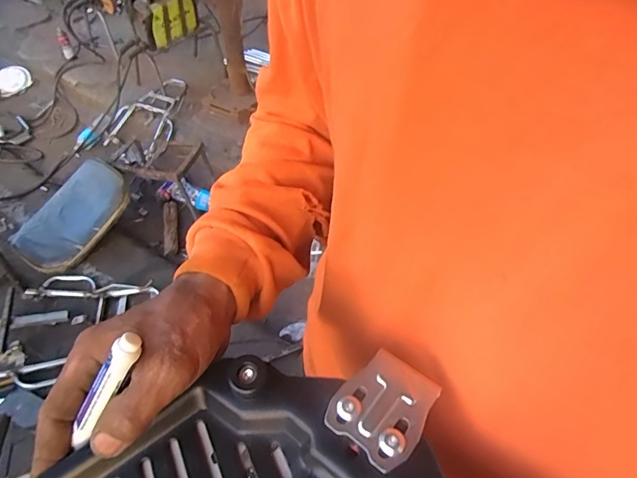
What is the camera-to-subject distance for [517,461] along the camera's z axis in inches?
9.78

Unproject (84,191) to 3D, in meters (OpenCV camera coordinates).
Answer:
(-0.923, -0.188, 1.646)

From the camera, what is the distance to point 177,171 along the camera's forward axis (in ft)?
5.62

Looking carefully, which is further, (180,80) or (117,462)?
(180,80)

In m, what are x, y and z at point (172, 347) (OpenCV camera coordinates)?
(-0.081, 0.060, 0.236)

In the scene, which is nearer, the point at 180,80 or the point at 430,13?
the point at 430,13

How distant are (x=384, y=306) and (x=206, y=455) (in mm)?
136

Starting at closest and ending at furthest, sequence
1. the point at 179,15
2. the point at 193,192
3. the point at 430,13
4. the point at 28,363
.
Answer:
the point at 430,13 < the point at 28,363 < the point at 193,192 < the point at 179,15

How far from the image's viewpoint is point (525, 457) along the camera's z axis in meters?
0.24

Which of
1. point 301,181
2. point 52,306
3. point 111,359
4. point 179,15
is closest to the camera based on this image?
point 111,359

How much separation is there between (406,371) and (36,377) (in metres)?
1.38

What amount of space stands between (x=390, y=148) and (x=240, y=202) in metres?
0.14

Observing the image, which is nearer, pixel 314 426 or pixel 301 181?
pixel 314 426

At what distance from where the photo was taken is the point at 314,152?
35.8 cm

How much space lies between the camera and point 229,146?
6.857 ft

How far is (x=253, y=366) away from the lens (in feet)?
0.81

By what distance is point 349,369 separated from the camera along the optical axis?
41.6 cm

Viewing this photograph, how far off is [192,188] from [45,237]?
0.63 meters

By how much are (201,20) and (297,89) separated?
2.34 metres

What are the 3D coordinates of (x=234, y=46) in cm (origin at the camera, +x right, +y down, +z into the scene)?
(-39.1, -88.8, 200.5)

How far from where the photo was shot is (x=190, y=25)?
2242 mm

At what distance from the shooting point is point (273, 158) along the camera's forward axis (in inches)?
13.60
